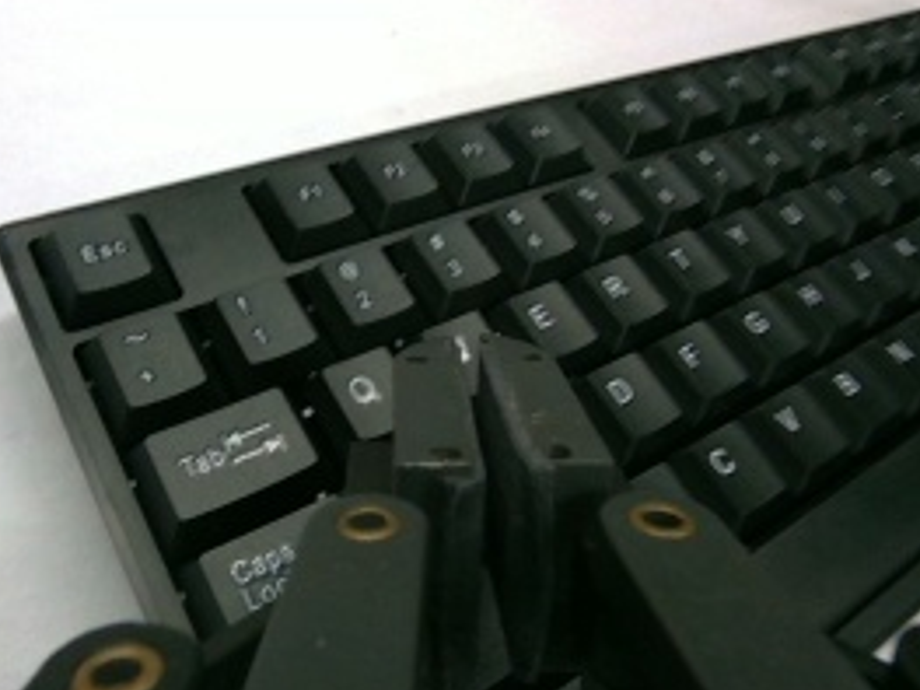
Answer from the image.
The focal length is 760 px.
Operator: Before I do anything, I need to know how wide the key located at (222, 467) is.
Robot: Around 25 mm.
